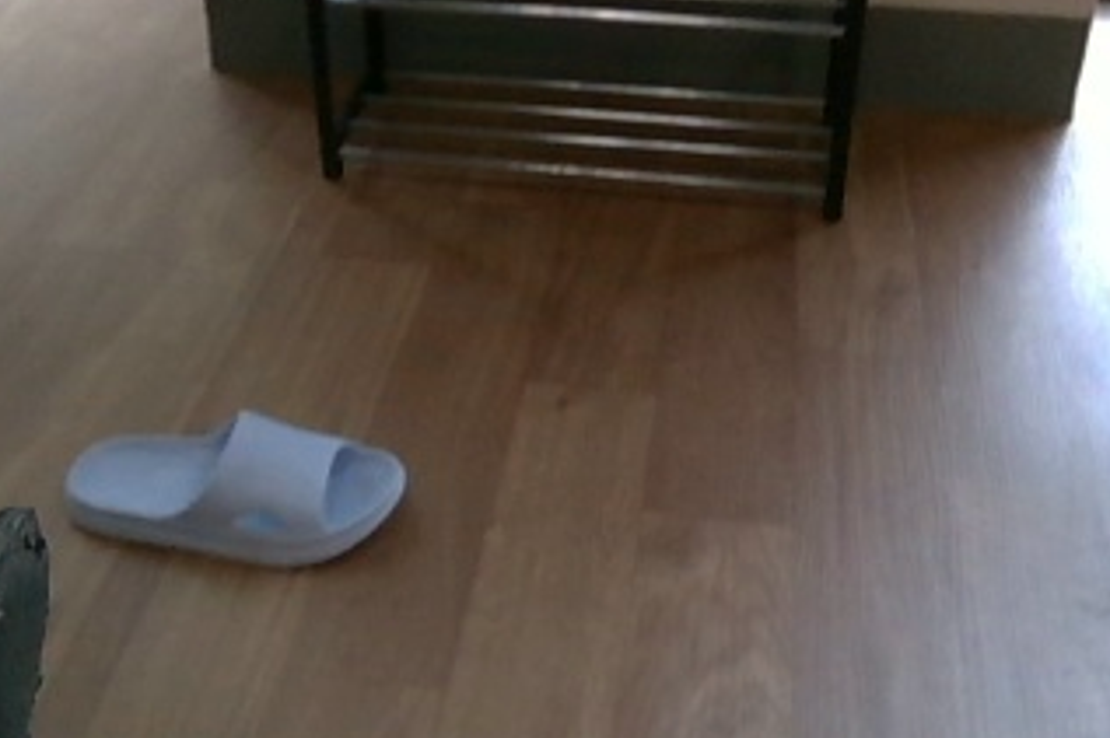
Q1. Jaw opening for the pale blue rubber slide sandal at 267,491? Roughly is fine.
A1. Approximately 0.09 meters.

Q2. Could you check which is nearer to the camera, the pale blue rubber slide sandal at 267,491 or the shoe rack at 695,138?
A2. Going with the pale blue rubber slide sandal.

